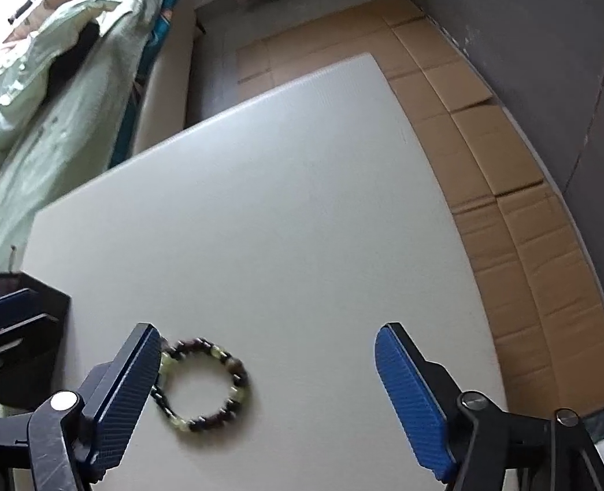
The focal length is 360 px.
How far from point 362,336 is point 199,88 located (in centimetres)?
124.0

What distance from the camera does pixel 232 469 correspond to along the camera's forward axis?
16.5 centimetres

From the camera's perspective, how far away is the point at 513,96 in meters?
0.634

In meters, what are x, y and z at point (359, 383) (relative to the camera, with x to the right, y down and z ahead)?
(0.029, 0.067, 0.165)

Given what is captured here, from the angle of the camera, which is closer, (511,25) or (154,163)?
(154,163)

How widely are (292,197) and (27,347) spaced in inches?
7.08

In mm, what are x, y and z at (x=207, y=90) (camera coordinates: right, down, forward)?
(-325, -551, 1150)

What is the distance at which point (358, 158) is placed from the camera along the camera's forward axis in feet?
0.731

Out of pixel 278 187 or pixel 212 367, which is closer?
pixel 212 367

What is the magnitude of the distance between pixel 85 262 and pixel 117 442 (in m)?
0.271

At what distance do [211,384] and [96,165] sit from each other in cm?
49.2

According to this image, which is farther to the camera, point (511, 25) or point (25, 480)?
point (511, 25)

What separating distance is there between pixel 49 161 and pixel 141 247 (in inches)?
14.27

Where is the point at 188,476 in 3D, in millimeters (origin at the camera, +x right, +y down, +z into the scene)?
(-62, 136, 169)

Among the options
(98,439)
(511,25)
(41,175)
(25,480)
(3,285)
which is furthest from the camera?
(511,25)

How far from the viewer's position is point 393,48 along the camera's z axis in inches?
35.80

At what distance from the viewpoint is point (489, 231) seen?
60.2 cm

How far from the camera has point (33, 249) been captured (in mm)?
337

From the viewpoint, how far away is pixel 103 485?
0.179 metres

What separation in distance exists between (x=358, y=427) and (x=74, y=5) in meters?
0.982

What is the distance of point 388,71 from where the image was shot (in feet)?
2.863

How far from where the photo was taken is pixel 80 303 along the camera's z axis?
26.5 cm

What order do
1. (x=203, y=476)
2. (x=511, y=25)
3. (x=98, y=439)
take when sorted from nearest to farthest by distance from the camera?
(x=98, y=439)
(x=203, y=476)
(x=511, y=25)
